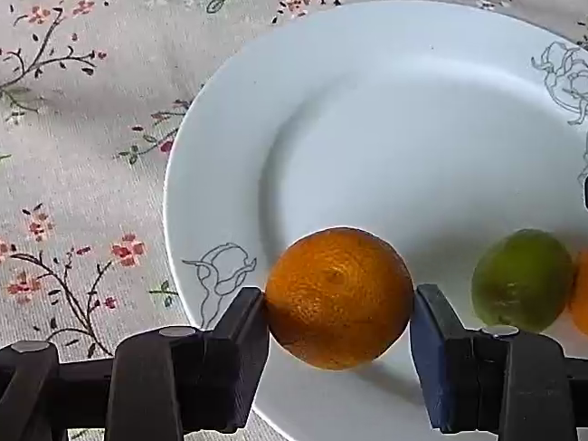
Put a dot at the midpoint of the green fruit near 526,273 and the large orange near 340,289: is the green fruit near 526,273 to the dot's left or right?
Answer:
Right.
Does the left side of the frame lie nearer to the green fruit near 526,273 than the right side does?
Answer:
No.
